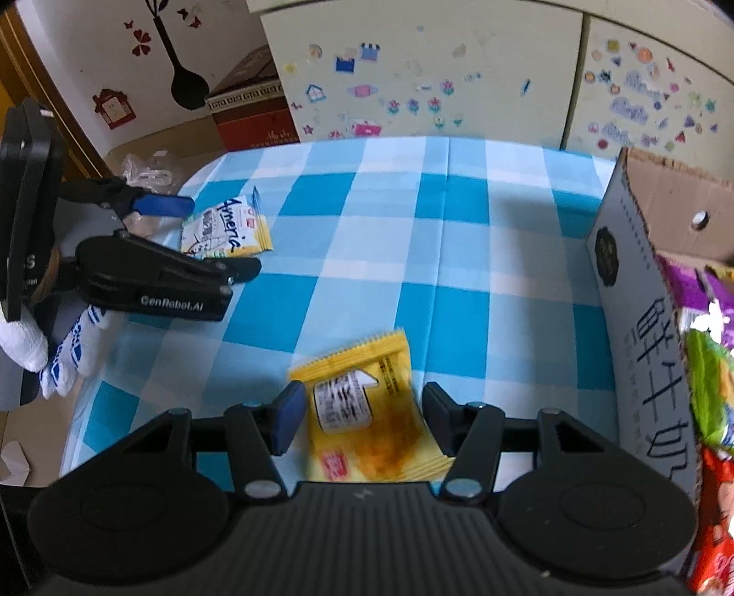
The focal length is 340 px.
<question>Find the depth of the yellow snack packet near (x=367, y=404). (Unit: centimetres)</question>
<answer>13.8 centimetres from the camera.</answer>
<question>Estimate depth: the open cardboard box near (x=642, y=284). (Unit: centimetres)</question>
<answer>The open cardboard box near (x=642, y=284) sits about 13.0 centimetres away.</answer>
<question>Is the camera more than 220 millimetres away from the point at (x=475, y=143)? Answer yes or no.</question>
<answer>Yes</answer>
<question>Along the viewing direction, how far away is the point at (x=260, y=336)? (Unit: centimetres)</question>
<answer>That's 21.0 centimetres.</answer>
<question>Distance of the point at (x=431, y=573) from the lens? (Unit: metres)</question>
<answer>The camera is 0.036 metres from the point at (x=431, y=573).</answer>
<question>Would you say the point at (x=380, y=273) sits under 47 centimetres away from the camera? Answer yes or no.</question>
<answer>Yes</answer>
